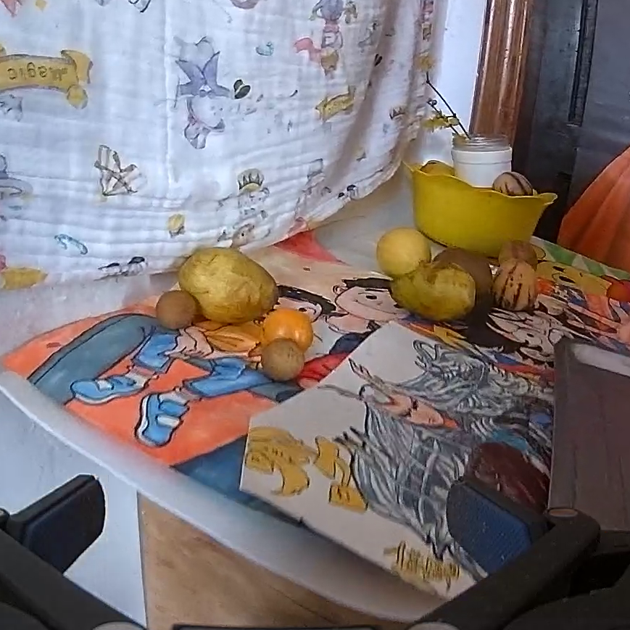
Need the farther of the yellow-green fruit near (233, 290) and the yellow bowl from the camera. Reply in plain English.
Ranking the yellow-green fruit near (233, 290) and the yellow bowl by depth, the farther comes out as the yellow bowl.
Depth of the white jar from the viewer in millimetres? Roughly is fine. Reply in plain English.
As far as I can tell, the white jar is 615 millimeters from the camera.
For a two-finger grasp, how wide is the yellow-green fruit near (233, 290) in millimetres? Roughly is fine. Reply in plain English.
In reality, the yellow-green fruit near (233, 290) is 51 millimeters wide.
